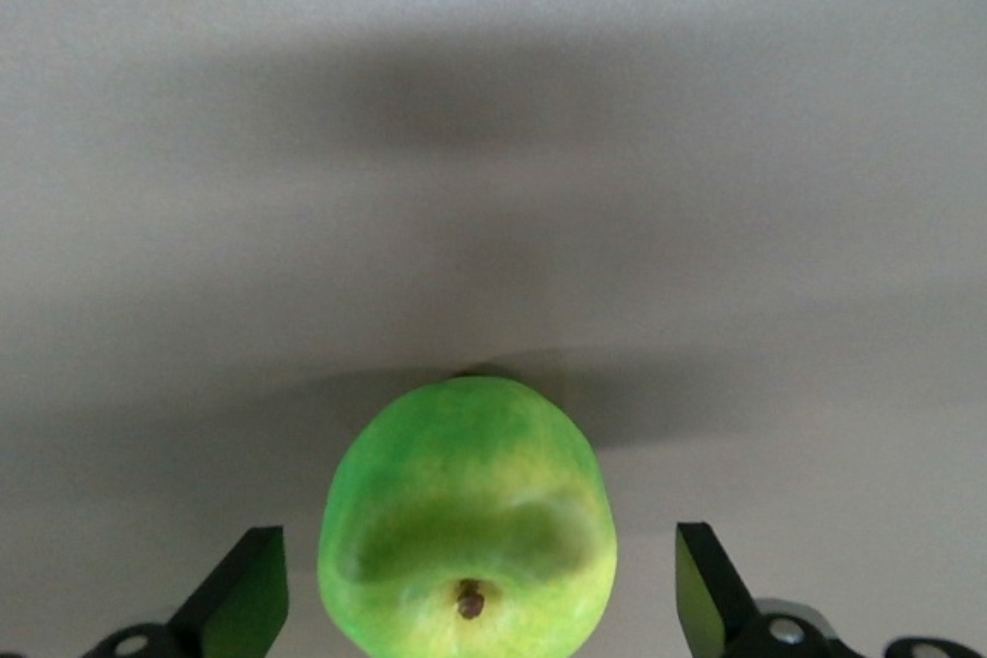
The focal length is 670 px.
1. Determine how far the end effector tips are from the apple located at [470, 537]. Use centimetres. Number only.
0.5
